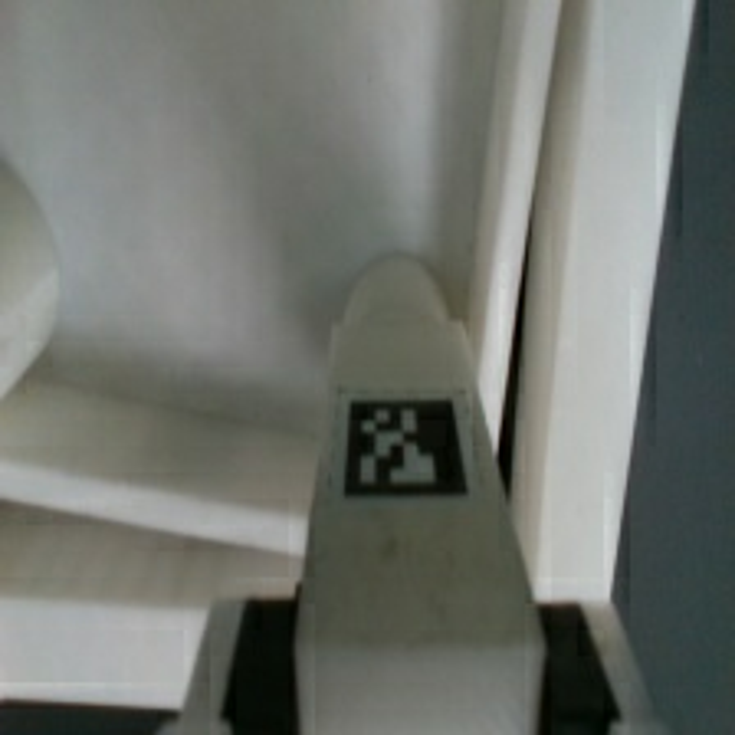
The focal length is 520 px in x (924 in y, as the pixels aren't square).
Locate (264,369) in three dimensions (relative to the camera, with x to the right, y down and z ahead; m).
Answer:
(-0.032, 0.001, 0.153)

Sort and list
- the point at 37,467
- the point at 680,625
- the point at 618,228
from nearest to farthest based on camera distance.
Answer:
the point at 618,228 → the point at 37,467 → the point at 680,625

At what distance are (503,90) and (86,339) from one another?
0.124 metres

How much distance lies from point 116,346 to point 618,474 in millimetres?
139

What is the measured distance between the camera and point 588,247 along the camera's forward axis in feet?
0.382

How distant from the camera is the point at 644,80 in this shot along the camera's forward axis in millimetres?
108

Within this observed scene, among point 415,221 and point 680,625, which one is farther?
point 680,625

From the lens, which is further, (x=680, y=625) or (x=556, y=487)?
(x=680, y=625)

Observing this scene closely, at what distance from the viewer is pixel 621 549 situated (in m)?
0.166

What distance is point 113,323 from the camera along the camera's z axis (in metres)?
0.151

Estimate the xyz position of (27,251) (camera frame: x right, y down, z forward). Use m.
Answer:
(-0.094, -0.017, 0.142)

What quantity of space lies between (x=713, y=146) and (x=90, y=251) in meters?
0.171

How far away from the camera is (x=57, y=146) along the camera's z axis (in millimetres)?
141

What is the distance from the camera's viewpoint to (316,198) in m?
0.142

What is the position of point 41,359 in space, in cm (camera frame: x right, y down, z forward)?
(-9.9, 0.0, 15.5)

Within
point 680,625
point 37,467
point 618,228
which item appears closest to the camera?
point 618,228

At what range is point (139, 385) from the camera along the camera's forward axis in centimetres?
15.6

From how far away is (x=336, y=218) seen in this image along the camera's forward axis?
14.3cm

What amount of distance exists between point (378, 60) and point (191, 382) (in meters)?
0.076

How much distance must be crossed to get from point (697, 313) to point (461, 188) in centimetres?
7.2

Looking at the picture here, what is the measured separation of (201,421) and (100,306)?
34mm

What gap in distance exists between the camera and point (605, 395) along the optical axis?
124 mm
